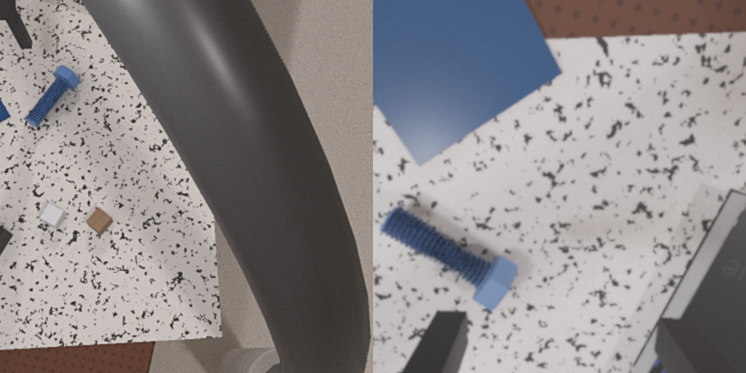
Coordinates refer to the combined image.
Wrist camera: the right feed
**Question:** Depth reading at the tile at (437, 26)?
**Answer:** About 163 mm.

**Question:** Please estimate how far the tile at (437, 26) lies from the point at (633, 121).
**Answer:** About 122 mm.

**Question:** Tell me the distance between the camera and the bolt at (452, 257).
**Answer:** About 166 mm.

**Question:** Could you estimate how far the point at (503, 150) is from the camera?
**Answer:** About 180 mm.

